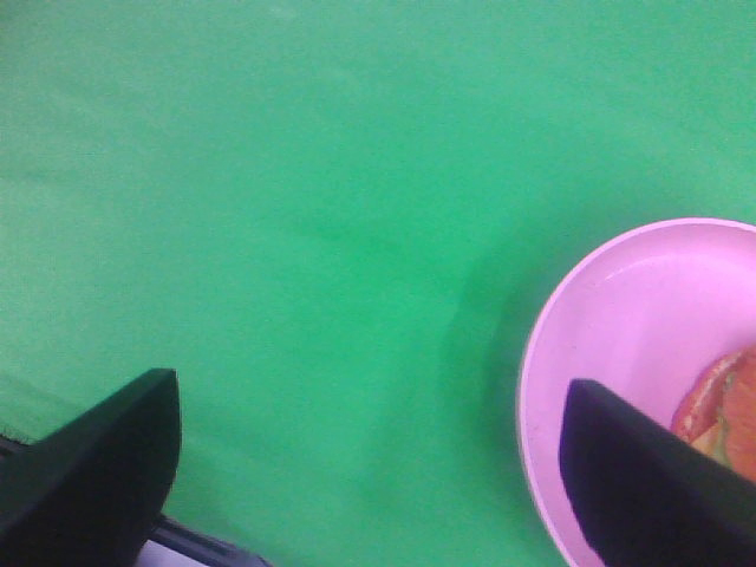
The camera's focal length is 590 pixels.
Looking at this frame, how far are the fingertips from the round pink plate located at 657,301?
1. 250 mm 2. 130 mm
-> 1
